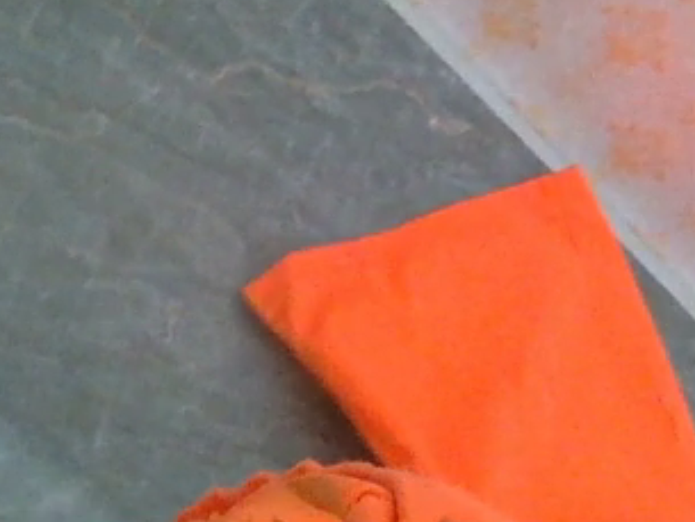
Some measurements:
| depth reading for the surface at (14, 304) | 17 inches. |
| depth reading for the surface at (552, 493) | 20 inches. |
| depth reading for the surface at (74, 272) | 18 inches. |
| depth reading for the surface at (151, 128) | 20 inches. |
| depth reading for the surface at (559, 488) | 21 inches. |
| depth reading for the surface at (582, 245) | 25 inches. |
